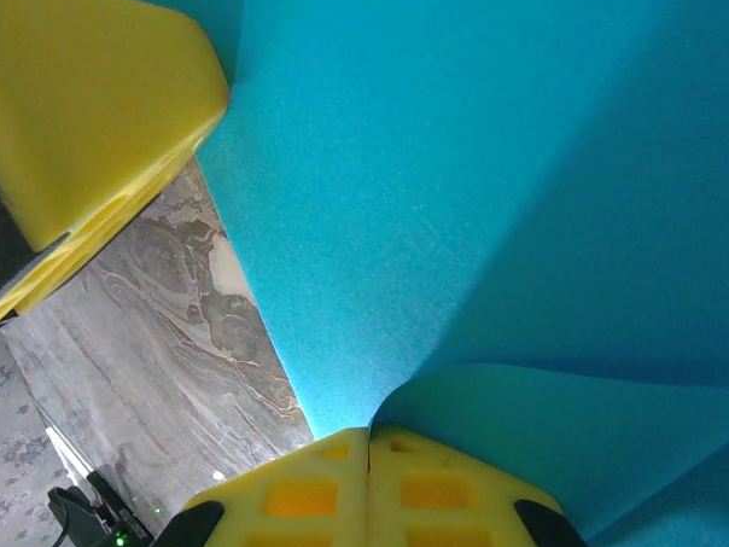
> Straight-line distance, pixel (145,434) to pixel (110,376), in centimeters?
3.6
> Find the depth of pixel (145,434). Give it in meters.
0.250
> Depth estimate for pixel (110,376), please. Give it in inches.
9.8
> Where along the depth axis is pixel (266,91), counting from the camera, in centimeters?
7.7
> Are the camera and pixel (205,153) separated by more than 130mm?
no
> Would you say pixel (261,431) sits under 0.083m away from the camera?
no
